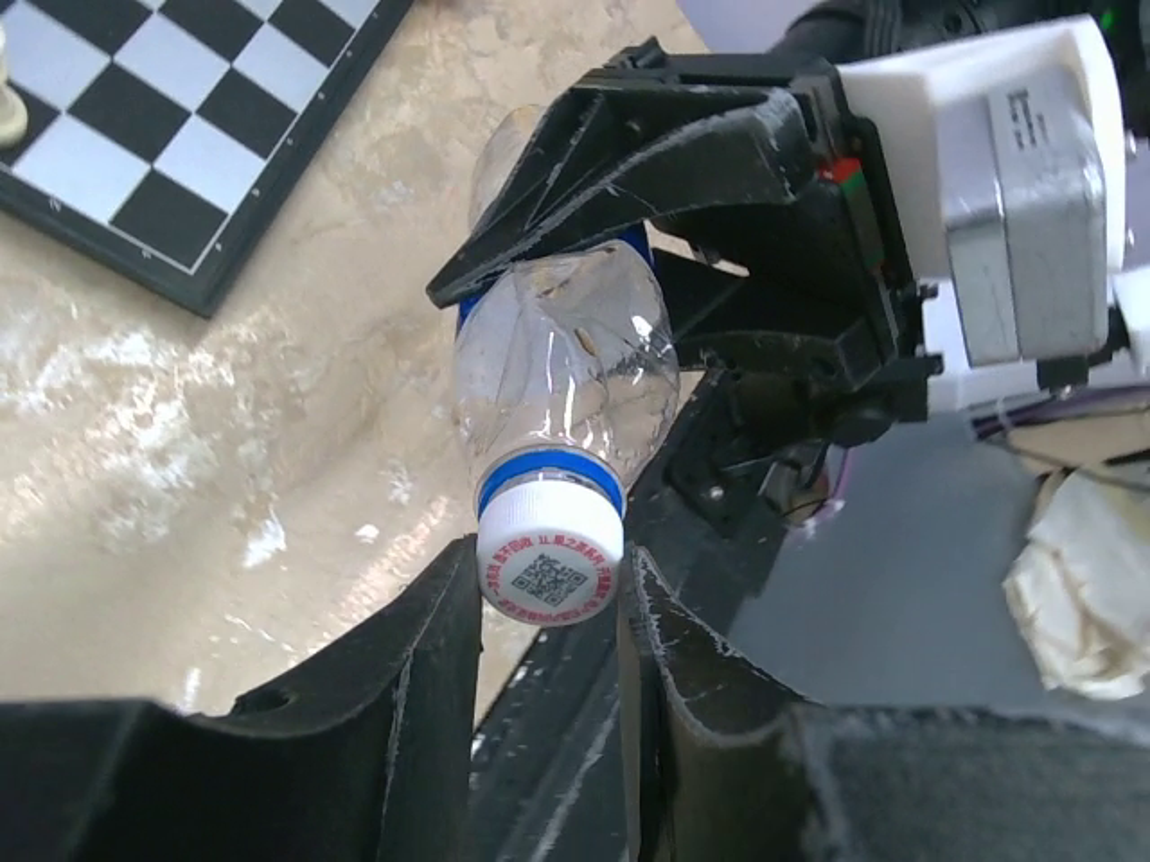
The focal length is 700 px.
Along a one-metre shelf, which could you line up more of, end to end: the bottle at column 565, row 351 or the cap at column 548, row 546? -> the cap
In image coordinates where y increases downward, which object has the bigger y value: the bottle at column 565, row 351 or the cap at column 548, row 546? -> the cap
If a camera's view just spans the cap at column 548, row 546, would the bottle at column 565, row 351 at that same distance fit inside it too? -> no
